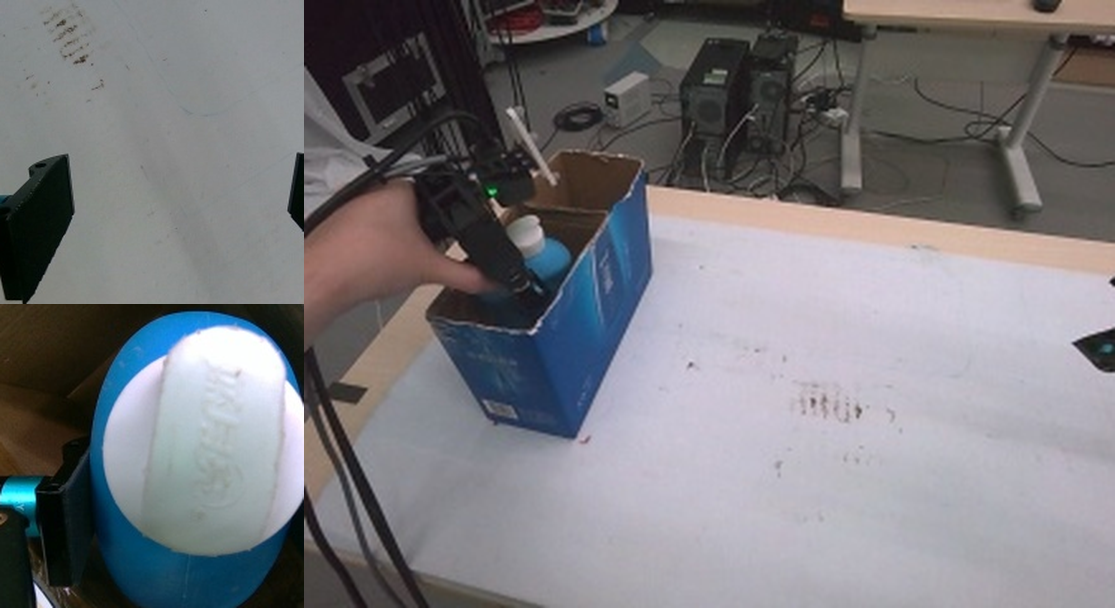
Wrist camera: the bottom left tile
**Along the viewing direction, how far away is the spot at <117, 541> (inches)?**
3.5in

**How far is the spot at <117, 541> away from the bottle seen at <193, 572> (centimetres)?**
2.2cm

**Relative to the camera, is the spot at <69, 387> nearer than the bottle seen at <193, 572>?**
no

